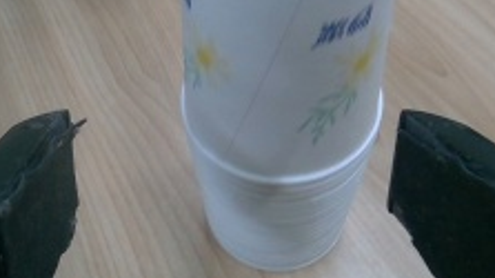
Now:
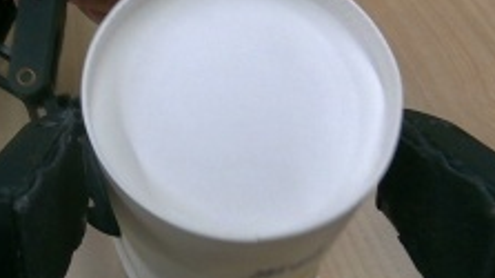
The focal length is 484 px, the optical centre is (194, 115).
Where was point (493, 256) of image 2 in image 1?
on the gripper
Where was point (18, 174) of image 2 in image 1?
on the gripper
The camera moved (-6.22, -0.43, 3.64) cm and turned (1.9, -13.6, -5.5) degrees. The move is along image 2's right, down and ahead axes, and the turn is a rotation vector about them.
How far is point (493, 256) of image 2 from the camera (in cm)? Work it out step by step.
Match in image 1: it moves with the camera, so can't triangulate
Depth by eye ≈ 6.7 cm
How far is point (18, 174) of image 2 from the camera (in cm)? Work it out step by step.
Match in image 1: it moves with the camera, so can't triangulate
Depth by eye ≈ 7.0 cm
